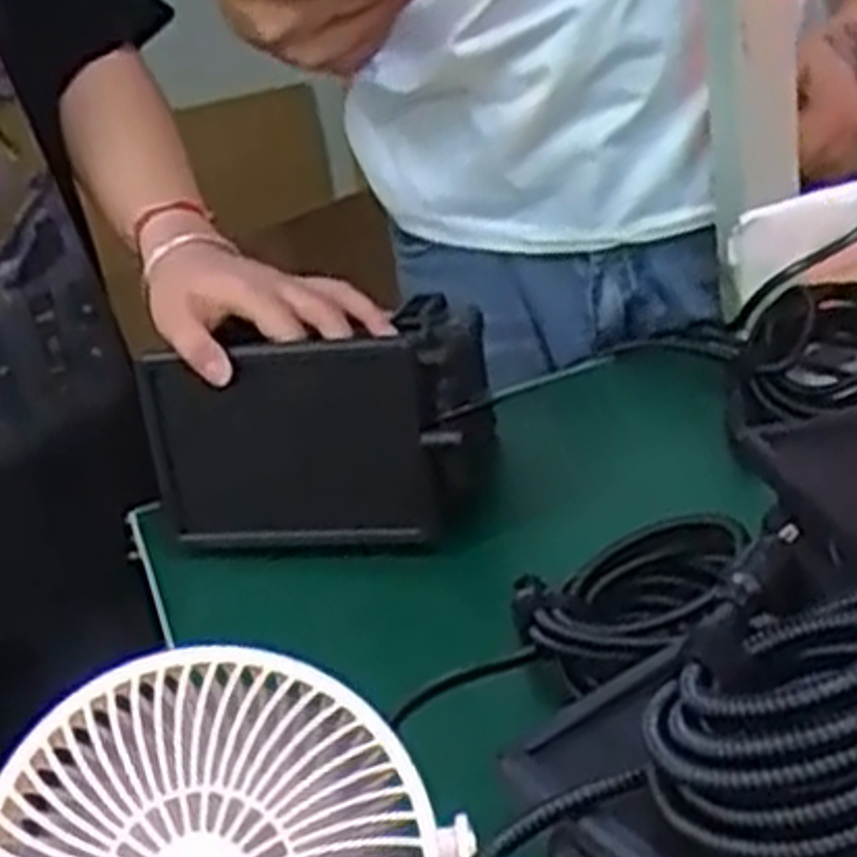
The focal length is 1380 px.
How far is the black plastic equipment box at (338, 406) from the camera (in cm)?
81.7
